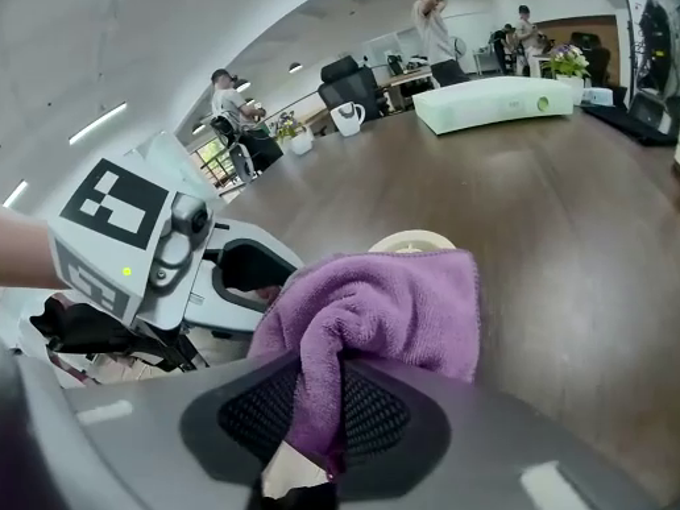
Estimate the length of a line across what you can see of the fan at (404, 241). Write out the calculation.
Real span ~ 5.3 cm
Edge pixels: (378, 241), (451, 241)
Apparent span = 451 - 378 = 73 px
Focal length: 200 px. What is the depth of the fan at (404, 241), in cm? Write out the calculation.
Depth = focal length * real span / apparent span = 200 * 5.3 / 73 = 14.5 cm
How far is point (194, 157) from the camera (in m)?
4.349
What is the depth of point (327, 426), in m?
0.085
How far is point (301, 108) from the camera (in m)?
2.494
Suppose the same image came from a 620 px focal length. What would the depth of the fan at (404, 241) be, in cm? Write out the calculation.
Depth = focal length * real span / apparent span = 620 * 5.3 / 73 = 45.0 cm
